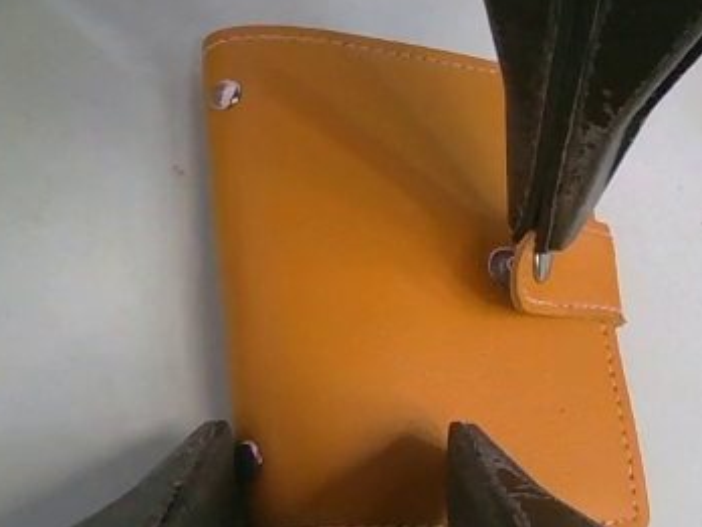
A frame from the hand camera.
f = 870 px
Q: Find the depth of the card holder at (358, 299).
Options: 33.0 centimeters | 141.2 centimeters | 16.0 centimeters | 68.3 centimeters
A: 16.0 centimeters
Q: From the camera, how far is the spot at pixel (525, 332)?
Options: 16.9 centimeters | 9.4 centimeters | 30.2 centimeters | 54.2 centimeters
A: 16.9 centimeters
Q: Depth order question: does the spot at pixel (414, 188) come after the spot at pixel (644, 23) going away from the camera?
Options: No | Yes
A: Yes
Q: the depth at the spot at pixel (164, 313)?
Options: 16.0 centimeters | 33.5 centimeters | 7.7 centimeters
A: 16.0 centimeters
Q: What's the z-distance of the spot at pixel (85, 196) from the camera?
Options: 9.3 centimeters | 16.6 centimeters | 5.3 centimeters | 29.5 centimeters
A: 16.6 centimeters
Q: The card holder at (358, 299) from the spot at pixel (85, 196), distance?
Options: 2.9 centimeters | 0.8 centimeters | 1.5 centimeters | 5.5 centimeters
A: 5.5 centimeters
Q: The spot at pixel (644, 23) to the spot at pixel (414, 188), how far?
Options: 7.2 centimeters | 11.6 centimeters | 18.8 centimeters
A: 7.2 centimeters
